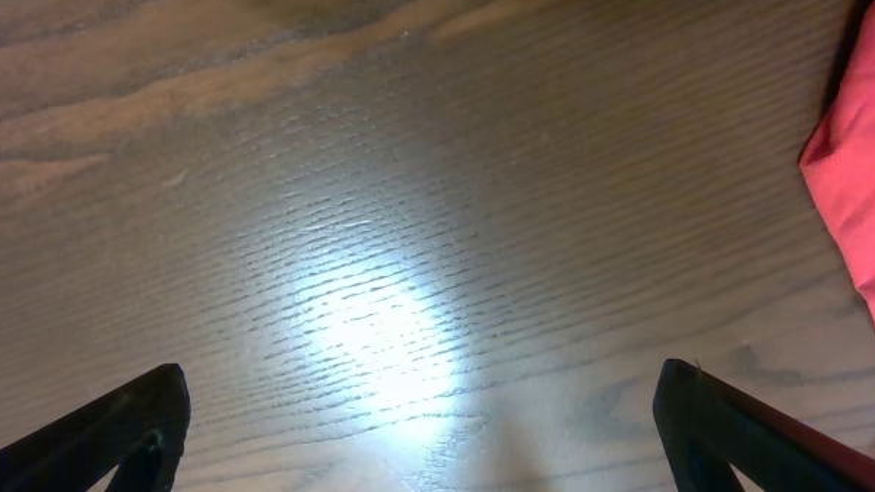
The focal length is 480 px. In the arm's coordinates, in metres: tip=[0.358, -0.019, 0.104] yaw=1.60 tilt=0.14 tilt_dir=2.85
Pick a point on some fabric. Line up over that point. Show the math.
Fabric: pixel (846, 156)
Where the gripper would land: (407, 228)
Error right in the image ~ 0.181 m
Error up in the image ~ 0.033 m
Image right, in the arm's axes = (cos(yaw), sin(yaw)) = (cos(1.60), sin(1.60)) = (-0.029, 1.000)
Image up, in the arm's axes = (-sin(yaw), cos(yaw)) = (-1.000, -0.029)
Move = error right * image right + error up * image up = 0.181 * (-0.029, 1.000) + 0.033 * (-1.000, -0.029) = (-0.038, 0.180) m
New position = tip + move = (0.358, -0.019) + (-0.038, 0.180) = (0.320, 0.161) m
Distance to move = sqrt((-0.038)**2 + 0.180**2) = 0.184 m
Lined up before moving (within 0.02 m)? 0.184 >= 0.02, so no
